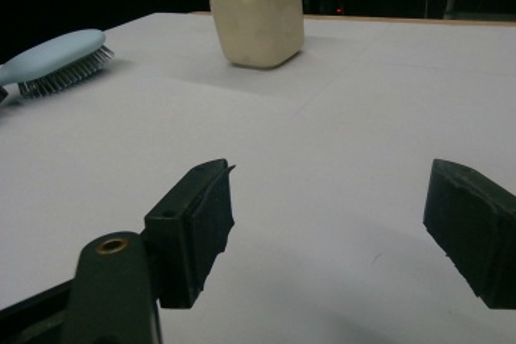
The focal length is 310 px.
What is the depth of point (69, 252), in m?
0.170
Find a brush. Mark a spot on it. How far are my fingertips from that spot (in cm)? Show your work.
Where the fingertips would meet: at (328, 190), depth: about 11.2 cm
Brush: at (62, 60), depth: about 34.7 cm
Forward = object depth - fingertip depth = 34.7 - 11.2 = 23.5 cm
Right of the fingertips: about -27.9 cm
Down from the fingertips: about -13.1 cm
Straight-line distance = sqrt(forward^2 + right^2 + down^2) = sqrt(23.5^2 + (-27.9)^2 + (-13.1)^2) = 38.8 cm
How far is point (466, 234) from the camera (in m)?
0.081
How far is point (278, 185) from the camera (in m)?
0.197
